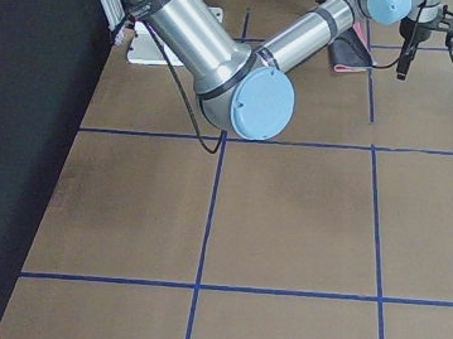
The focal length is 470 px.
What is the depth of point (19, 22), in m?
1.091
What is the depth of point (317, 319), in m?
0.983
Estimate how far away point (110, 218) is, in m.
1.120
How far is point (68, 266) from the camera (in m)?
1.052
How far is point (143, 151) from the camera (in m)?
1.233
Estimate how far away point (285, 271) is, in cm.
104.2
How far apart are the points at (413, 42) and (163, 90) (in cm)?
71.4
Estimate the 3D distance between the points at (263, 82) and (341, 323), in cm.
55.6
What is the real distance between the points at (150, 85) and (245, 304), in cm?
71.7
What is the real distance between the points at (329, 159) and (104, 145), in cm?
60.2
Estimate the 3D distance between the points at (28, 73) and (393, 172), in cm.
95.2
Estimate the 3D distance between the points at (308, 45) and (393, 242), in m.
0.492
